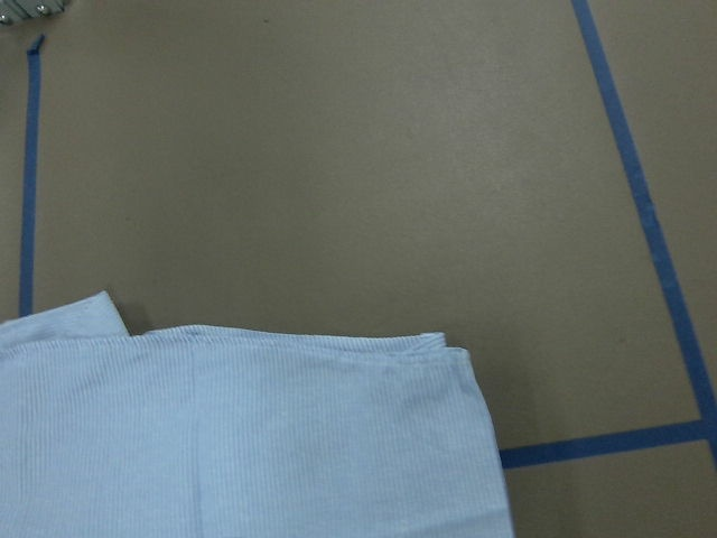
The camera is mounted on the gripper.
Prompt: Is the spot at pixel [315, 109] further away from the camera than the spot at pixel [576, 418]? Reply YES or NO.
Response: YES.

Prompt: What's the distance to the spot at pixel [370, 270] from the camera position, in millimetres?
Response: 317

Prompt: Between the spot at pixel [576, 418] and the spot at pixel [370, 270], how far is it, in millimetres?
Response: 141

